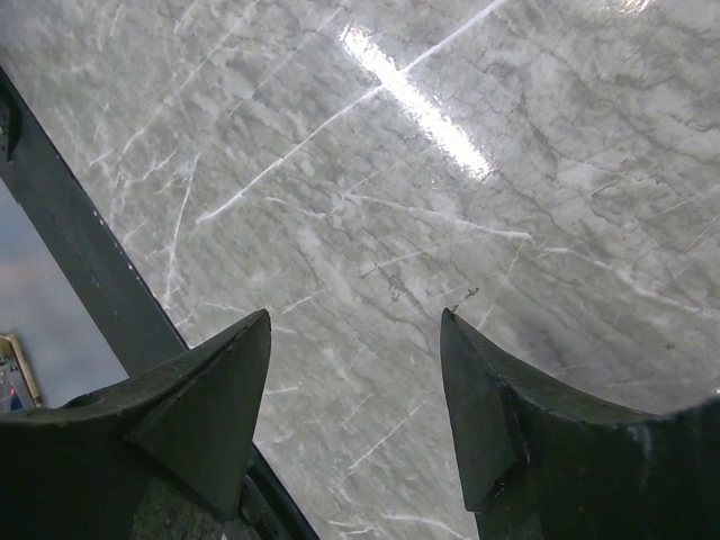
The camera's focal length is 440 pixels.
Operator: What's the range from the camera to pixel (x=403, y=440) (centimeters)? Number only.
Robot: 24.3
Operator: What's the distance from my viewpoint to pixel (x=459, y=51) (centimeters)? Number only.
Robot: 17.1
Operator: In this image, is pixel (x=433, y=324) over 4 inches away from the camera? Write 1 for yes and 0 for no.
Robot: 1
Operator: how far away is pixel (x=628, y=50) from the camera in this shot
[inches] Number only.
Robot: 5.5
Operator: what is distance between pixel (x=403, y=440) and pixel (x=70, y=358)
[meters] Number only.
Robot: 0.477
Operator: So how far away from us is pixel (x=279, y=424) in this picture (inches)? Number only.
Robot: 12.2
